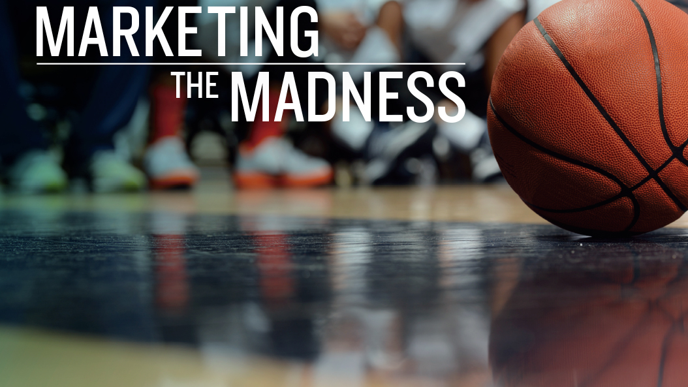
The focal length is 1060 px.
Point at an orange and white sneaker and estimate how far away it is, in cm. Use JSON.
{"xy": [279, 166], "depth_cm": 337.4}
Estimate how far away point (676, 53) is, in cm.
189.3
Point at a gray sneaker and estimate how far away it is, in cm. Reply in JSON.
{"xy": [36, 173], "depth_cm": 305.0}
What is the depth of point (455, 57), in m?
3.726
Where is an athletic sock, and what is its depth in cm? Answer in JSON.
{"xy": [265, 126], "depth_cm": 337.8}
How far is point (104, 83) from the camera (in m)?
3.168
